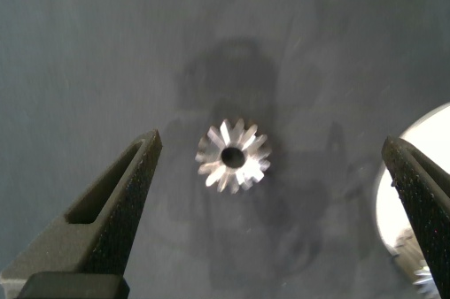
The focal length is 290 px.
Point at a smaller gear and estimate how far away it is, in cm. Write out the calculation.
Location: (233, 157)
Edges: (197, 156), (267, 156)
Apparent span = 267 − 197 = 70 px
True span ≈ 4.0 cm
Depth = focal length × true span / apparent span = 290 × 4.0 / 70 = 16.6 cm
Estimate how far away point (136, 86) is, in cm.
17.6
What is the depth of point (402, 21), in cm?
18.2
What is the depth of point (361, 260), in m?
0.223
